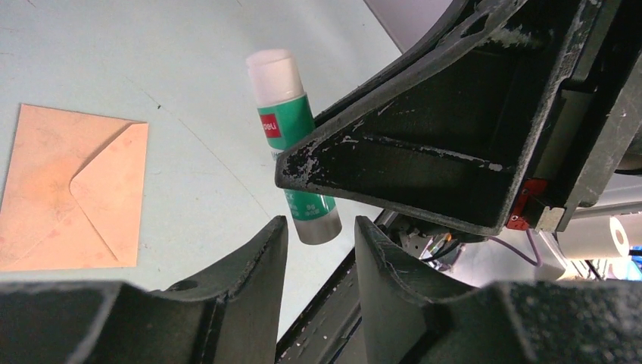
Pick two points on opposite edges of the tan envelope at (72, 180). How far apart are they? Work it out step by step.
Real span ≈ 16.0 cm
Edges: (65, 268), (78, 113)
Span in the image = sqrt((78 - 65)^2 + (268 - 113)^2) = 156 px
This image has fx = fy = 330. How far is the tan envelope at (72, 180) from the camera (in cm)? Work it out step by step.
Distance from the camera = focal length * real span / span in the image = 330 * 16.0 / 156 = 33.8 cm
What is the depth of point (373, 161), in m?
0.116
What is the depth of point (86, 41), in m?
0.365
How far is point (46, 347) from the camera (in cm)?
3.0
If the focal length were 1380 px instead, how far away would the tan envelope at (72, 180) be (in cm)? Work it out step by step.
Distance from the camera = focal length * real span / span in the image = 1380 * 16.0 / 156 = 141.5 cm
